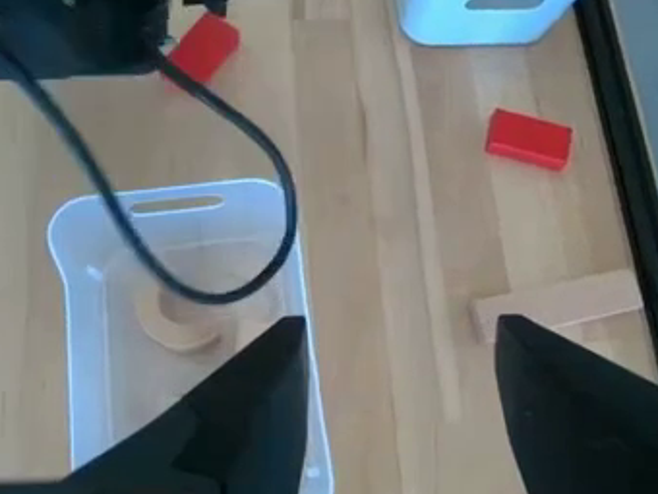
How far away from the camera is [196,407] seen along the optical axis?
0.071 m

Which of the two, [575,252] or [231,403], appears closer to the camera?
[231,403]

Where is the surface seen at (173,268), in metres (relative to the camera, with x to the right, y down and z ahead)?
(-0.106, 0.014, 0.433)

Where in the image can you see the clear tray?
(186, 361)

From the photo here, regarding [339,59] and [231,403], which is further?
[339,59]

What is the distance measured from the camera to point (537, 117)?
488 mm

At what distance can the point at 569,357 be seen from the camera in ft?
0.281

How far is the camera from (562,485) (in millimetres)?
82

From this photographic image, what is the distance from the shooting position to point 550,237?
1.513 ft

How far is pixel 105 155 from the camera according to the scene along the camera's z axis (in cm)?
45.2

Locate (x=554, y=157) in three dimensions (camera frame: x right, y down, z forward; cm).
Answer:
(17.0, -6.7, 46.6)

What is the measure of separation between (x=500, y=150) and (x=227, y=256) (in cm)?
21.8

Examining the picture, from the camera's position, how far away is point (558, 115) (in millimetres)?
490

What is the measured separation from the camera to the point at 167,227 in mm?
412

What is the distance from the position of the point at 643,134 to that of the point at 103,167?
1.325ft

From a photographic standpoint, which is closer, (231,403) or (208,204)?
(231,403)

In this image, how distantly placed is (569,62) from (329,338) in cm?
29.8

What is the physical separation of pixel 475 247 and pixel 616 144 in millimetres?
141
